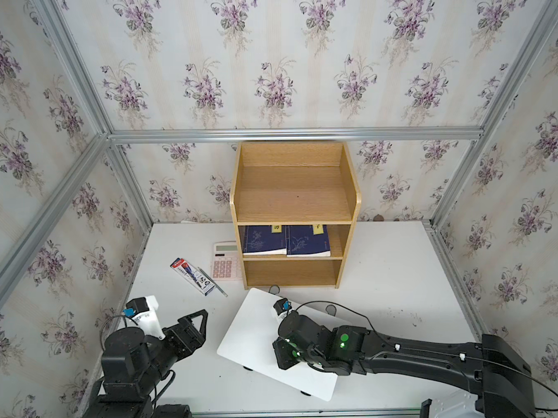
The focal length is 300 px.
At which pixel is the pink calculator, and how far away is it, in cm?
(227, 264), 107.6 cm
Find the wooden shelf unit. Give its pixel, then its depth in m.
(295, 206), 0.825 m
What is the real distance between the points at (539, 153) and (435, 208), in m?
0.44
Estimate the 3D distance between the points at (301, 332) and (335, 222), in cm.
34.2
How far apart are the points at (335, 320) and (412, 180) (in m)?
0.65
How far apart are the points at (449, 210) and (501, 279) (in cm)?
36.2
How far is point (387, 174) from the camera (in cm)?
112.3
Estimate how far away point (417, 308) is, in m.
0.98
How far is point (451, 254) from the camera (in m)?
1.19
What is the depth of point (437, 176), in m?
1.11
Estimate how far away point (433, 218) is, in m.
1.26
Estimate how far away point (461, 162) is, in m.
1.07
